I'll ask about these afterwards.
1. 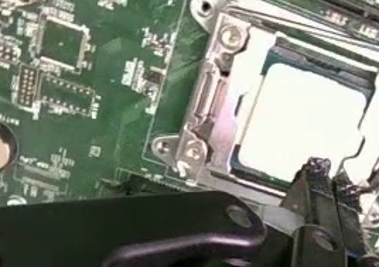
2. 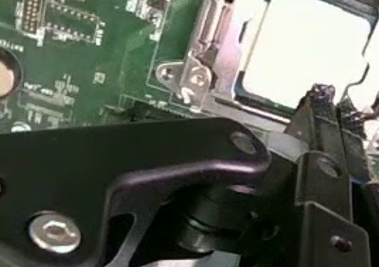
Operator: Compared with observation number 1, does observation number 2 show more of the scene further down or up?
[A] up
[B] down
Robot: B
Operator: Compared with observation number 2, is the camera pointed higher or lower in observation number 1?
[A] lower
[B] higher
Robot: B
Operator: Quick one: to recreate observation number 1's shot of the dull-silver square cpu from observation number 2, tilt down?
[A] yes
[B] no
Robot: B
